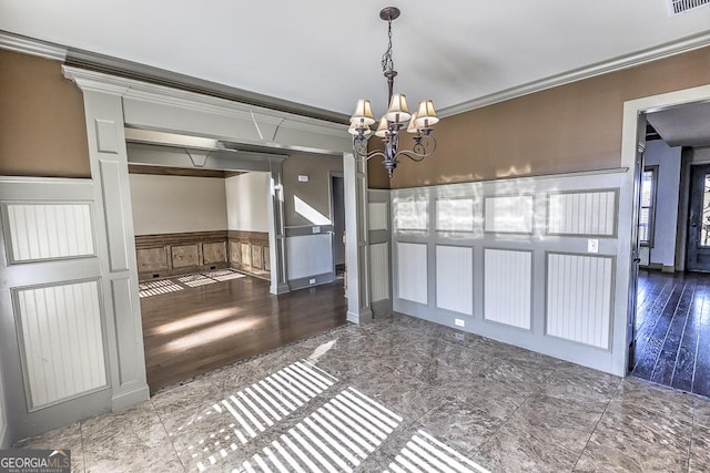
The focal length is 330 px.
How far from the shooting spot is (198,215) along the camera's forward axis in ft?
25.9

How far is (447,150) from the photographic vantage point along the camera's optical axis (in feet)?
12.7

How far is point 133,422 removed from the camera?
2330 mm

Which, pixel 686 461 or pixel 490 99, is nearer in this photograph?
pixel 686 461

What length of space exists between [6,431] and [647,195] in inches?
395

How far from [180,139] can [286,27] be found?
3.52m

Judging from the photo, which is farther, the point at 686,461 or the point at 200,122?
the point at 200,122

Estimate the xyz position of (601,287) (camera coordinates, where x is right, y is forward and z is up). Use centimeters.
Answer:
(212, 283, -44)

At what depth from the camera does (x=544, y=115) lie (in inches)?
122

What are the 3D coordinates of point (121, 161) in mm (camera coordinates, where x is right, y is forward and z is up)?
(-1739, 2447, 562)

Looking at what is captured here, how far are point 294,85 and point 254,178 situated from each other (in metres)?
4.35

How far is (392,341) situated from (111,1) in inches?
138

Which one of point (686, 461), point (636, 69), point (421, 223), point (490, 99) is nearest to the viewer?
point (686, 461)

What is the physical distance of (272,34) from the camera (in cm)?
217

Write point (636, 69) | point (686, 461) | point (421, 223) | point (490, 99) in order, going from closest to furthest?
point (686, 461)
point (636, 69)
point (490, 99)
point (421, 223)

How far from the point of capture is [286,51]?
7.82 ft

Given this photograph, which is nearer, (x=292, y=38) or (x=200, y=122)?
(x=292, y=38)

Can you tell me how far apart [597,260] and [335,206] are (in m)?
5.58

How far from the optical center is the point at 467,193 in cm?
367

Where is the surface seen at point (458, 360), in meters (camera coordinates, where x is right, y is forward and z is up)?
(0.99, 3.12, -1.18)

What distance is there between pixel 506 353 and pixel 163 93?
3803 mm

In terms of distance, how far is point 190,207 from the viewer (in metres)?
7.76

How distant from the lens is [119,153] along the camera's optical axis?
7.97 ft
